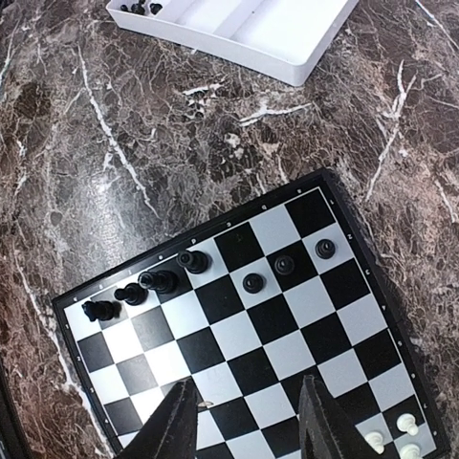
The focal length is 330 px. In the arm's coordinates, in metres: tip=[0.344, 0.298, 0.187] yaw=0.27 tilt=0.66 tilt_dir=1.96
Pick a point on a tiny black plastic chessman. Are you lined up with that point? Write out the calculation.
Tiny black plastic chessman: at (159, 281)
Going straight down, the gripper lands at: (266, 338)
Gap right in the image ~ -0.080 m
Gap up in the image ~ 0.043 m
Image right, in the arm's axes = (cos(yaw), sin(yaw)) = (cos(0.27), sin(0.27)) = (0.964, 0.267)
Image up, in the arm's axes = (-sin(yaw), cos(yaw)) = (-0.267, 0.964)
Move = gap right * image right + gap up * image up = -0.080 * (0.964, 0.267) + 0.043 * (-0.267, 0.964) = (-0.089, 0.020) m
Target = tip + move = (0.344, 0.298) + (-0.089, 0.020) = (0.255, 0.318) m
Length of the move = sqrt((-0.089)**2 + 0.020**2) = 0.091 m
Lined up (within 0.02 m)? 0.091 >= 0.02, so no
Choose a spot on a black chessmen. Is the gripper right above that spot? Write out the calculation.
Black chessmen: at (195, 262)
Going straight down, the gripper lands at: (266, 338)
Gap right in the image ~ -0.053 m
Gap up in the image ~ 0.058 m
Image right, in the arm's axes = (cos(yaw), sin(yaw)) = (cos(0.27), sin(0.27)) = (0.964, 0.267)
Image up, in the arm's axes = (-sin(yaw), cos(yaw)) = (-0.267, 0.964)
Move = gap right * image right + gap up * image up = -0.053 * (0.964, 0.267) + 0.058 * (-0.267, 0.964) = (-0.067, 0.042) m
Target = tip + move = (0.344, 0.298) + (-0.067, 0.042) = (0.277, 0.340) m
Length of the move = sqrt((-0.067)**2 + 0.042**2) = 0.079 m
Lined up (within 0.02 m)? 0.079 >= 0.02, so no
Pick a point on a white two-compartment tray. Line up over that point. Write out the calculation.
White two-compartment tray: at (273, 37)
Going straight down, the gripper lands at: (266, 338)
Gap right in the image ~ 0.015 m
Gap up in the image ~ 0.300 m
Image right, in the arm's axes = (cos(yaw), sin(yaw)) = (cos(0.27), sin(0.27)) = (0.964, 0.267)
Image up, in the arm's axes = (-sin(yaw), cos(yaw)) = (-0.267, 0.964)
Move = gap right * image right + gap up * image up = 0.015 * (0.964, 0.267) + 0.300 * (-0.267, 0.964) = (-0.066, 0.293) m
Target = tip + move = (0.344, 0.298) + (-0.066, 0.293) = (0.278, 0.591) m
Length of the move = sqrt((-0.066)**2 + 0.293**2) = 0.300 m
Already lined up (within 0.02 m)? 0.300 >= 0.02, so no
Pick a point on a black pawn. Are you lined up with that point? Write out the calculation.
Black pawn: at (134, 295)
Going straight down, the gripper lands at: (266, 338)
Gap right in the image ~ -0.107 m
Gap up in the image ~ 0.032 m
Image right, in the arm's axes = (cos(yaw), sin(yaw)) = (cos(0.27), sin(0.27)) = (0.964, 0.267)
Image up, in the arm's axes = (-sin(yaw), cos(yaw)) = (-0.267, 0.964)
Move = gap right * image right + gap up * image up = -0.107 * (0.964, 0.267) + 0.032 * (-0.267, 0.964) = (-0.112, 0.002) m
Target = tip + move = (0.344, 0.298) + (-0.112, 0.002) = (0.232, 0.300) m
Length of the move = sqrt((-0.112)**2 + 0.002**2) = 0.112 m
Lined up (within 0.02 m)? 0.112 >= 0.02, so no
